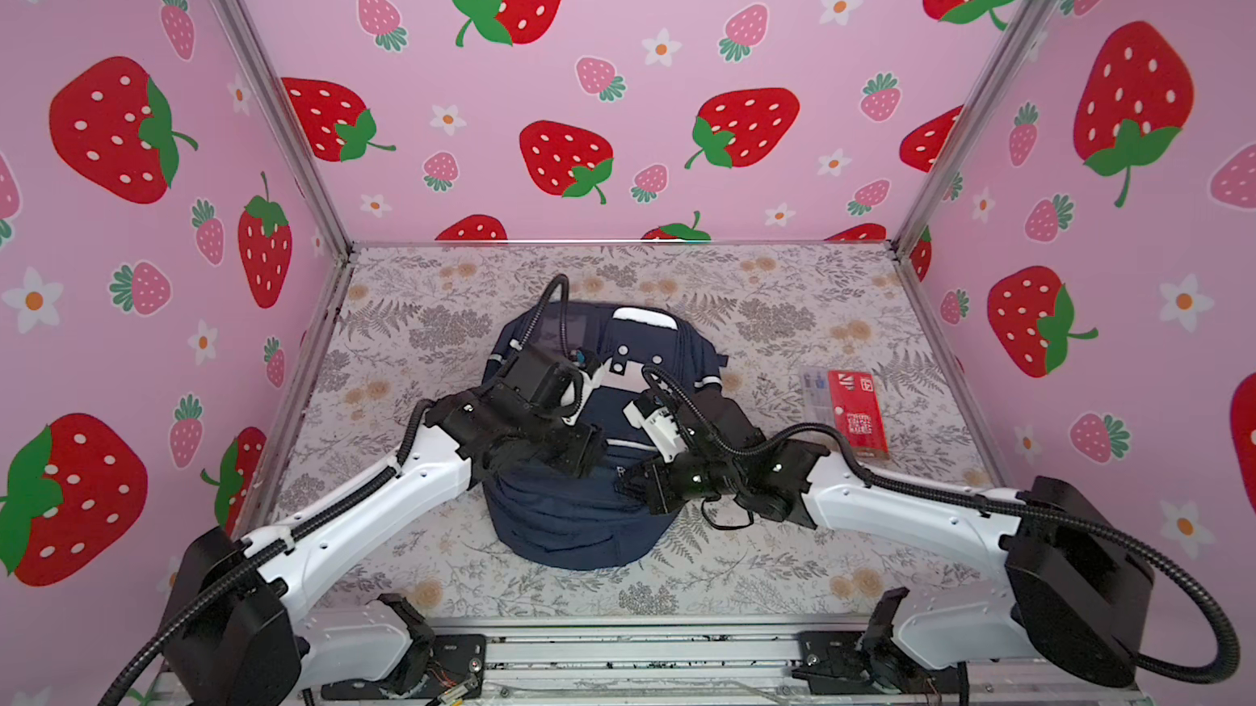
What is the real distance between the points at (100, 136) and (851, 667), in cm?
111.2
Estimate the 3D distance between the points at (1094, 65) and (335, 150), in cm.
119.9
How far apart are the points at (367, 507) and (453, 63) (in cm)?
74.5
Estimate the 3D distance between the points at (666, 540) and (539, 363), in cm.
40.9
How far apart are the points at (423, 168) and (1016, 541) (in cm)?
104.2
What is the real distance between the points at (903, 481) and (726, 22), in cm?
72.9
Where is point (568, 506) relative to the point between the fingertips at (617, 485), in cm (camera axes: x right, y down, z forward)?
-6.7, 2.8, -0.6
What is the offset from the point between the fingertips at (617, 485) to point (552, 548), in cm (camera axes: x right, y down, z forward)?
-8.8, 8.5, -0.1
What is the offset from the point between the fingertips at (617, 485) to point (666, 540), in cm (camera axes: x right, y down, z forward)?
7.4, 9.9, 5.7
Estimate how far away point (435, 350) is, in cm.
107.8
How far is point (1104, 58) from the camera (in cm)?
78.6
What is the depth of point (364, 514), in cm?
46.9
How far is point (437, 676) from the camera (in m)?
0.739
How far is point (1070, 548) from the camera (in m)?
0.478
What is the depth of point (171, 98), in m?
0.771
